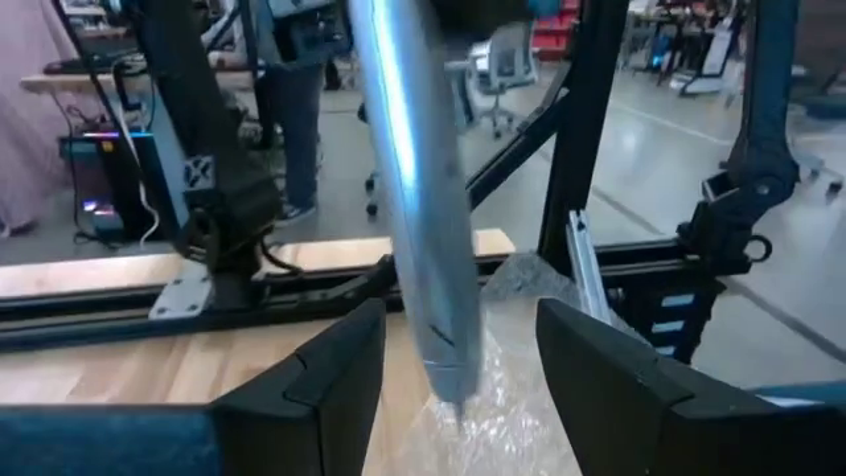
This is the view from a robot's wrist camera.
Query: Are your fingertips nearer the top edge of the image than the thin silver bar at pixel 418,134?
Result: no
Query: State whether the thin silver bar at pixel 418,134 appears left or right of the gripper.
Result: left
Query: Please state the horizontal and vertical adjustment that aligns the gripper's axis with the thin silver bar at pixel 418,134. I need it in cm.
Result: left 1.3 cm, up 4.2 cm
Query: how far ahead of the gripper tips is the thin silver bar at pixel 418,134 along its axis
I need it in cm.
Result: 3.4 cm
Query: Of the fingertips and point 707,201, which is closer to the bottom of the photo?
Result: the fingertips
